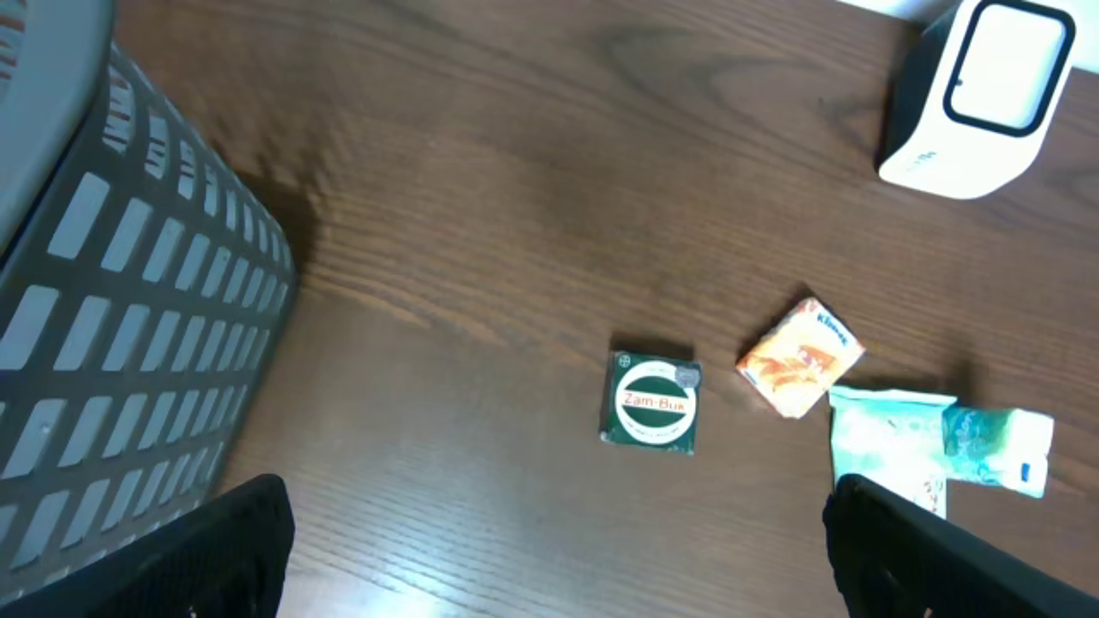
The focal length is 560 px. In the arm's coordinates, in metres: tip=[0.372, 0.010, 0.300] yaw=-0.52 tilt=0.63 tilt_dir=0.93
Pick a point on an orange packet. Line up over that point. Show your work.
Orange packet: at (807, 352)
Where the gripper would land: (513, 429)
Error right in the image ≈ 0.204 m
Error up in the image ≈ 0.055 m
Image right, in the arm's axes = (cos(yaw), sin(yaw)) = (cos(-0.52), sin(-0.52)) = (0.868, -0.497)
Image up, in the arm's axes = (-sin(yaw), cos(yaw)) = (0.497, 0.868)
Move = error right × image right + error up × image up = 0.204 × (0.868, -0.497) + 0.055 × (0.497, 0.868) = (0.204, -0.054) m
Goal = tip + move = (0.372, 0.010) + (0.204, -0.054) = (0.576, -0.044) m
Distance to move = √(0.204² + (-0.054)²) = 0.211 m
Lined up before moving (within 0.02 m)? 0.211 ≥ 0.02, so no
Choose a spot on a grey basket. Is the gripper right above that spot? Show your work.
Grey basket: at (146, 266)
Where the gripper would land: (513, 429)
Error right in the image ≈ -0.145 m
Error up in the image ≈ 0.069 m
Image right, in the arm's axes = (cos(yaw), sin(yaw)) = (cos(-0.52), sin(-0.52)) = (0.868, -0.497)
Image up, in the arm's axes = (-sin(yaw), cos(yaw)) = (0.497, 0.868)
Move = error right × image right + error up × image up = -0.145 × (0.868, -0.497) + 0.069 × (0.497, 0.868) = (-0.092, 0.132) m
Goal = tip + move = (0.372, 0.010) + (-0.092, 0.132) = (0.280, 0.142) m
Distance to move = √((-0.092)² + 0.132²) = 0.161 m
Lined up (within 0.02 m)? 0.161 ≥ 0.02, so no
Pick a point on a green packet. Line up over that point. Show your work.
Green packet: at (910, 428)
Where the gripper would land: (513, 429)
Error right in the image ≈ 0.276 m
Error up in the image ≈ 0.003 m
Image right, in the arm's axes = (cos(yaw), sin(yaw)) = (cos(-0.52), sin(-0.52)) = (0.868, -0.497)
Image up, in the arm's axes = (-sin(yaw), cos(yaw)) = (0.497, 0.868)
Move = error right × image right + error up × image up = 0.276 × (0.868, -0.497) + 0.003 × (0.497, 0.868) = (0.241, -0.135) m
Goal = tip + move = (0.372, 0.010) + (0.241, -0.135) = (0.613, -0.125) m
Distance to move = √(0.241² + (-0.135)²) = 0.276 m
Lined up before moving (within 0.02 m)? 0.276 ≥ 0.02, so no
